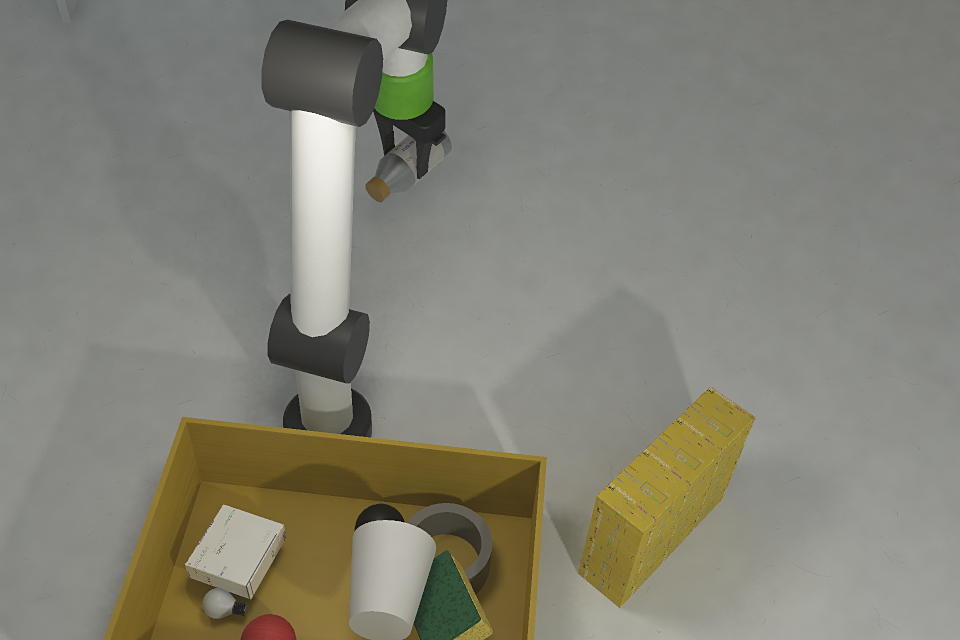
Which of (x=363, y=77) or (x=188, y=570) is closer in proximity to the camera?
(x=363, y=77)

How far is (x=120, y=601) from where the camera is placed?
1028 mm

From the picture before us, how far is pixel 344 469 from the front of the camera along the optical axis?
1.208 m

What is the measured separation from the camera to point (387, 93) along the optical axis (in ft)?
3.935

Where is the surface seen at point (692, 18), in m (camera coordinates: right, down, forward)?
(0.388, -0.550, 1.962)

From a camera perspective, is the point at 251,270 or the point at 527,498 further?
the point at 251,270

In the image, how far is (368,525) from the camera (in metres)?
1.072

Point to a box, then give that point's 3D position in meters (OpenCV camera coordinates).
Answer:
(236, 551), at (-0.259, 0.246, 1.143)

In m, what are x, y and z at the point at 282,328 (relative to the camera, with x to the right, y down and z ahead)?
(-0.211, 0.009, 1.147)

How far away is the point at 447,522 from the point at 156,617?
325 millimetres

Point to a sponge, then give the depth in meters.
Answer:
(450, 605), 1.063 meters

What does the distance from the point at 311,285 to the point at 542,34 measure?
38.33 inches

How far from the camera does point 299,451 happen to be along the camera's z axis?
1.191 metres

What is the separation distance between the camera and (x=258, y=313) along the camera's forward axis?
1.438m

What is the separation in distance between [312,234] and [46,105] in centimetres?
86.8

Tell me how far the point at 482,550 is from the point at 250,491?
28.9 cm

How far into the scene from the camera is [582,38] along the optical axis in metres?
1.903

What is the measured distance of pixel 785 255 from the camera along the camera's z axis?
1561mm
